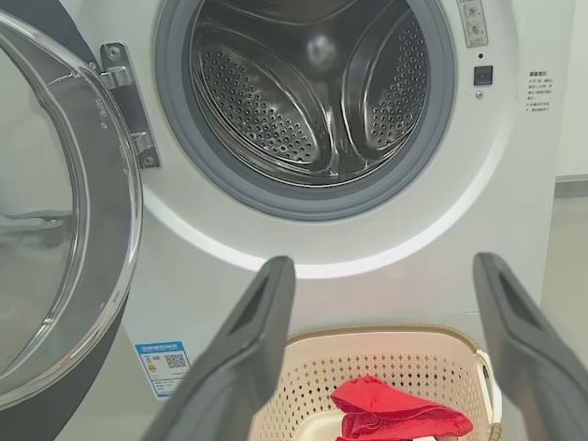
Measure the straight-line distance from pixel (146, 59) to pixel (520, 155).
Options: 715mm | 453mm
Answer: 453mm
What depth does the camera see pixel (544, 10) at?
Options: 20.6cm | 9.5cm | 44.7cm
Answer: 44.7cm
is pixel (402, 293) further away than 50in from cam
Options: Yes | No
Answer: No
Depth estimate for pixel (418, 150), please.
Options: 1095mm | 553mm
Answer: 553mm
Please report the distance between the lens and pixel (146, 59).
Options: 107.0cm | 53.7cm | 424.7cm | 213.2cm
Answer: 53.7cm
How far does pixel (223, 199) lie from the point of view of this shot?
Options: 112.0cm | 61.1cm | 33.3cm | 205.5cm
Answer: 61.1cm
